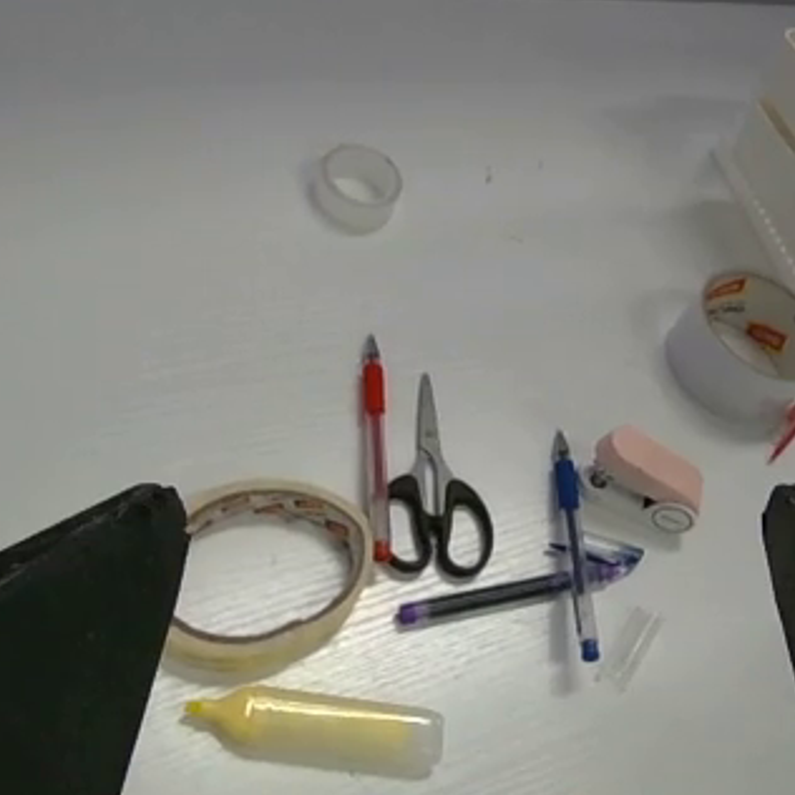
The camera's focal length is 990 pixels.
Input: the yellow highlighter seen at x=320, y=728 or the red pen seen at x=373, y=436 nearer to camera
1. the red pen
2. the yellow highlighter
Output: 2
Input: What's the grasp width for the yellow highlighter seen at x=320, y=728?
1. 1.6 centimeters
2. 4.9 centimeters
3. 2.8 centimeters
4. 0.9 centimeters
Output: 3
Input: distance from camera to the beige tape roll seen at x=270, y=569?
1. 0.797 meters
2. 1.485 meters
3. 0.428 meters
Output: 3
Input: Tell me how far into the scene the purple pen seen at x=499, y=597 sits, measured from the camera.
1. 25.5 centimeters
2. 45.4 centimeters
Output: 2
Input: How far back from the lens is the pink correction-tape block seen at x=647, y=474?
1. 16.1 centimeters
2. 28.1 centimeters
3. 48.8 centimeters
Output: 3
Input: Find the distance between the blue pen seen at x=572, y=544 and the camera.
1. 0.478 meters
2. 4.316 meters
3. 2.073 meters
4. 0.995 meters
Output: 1
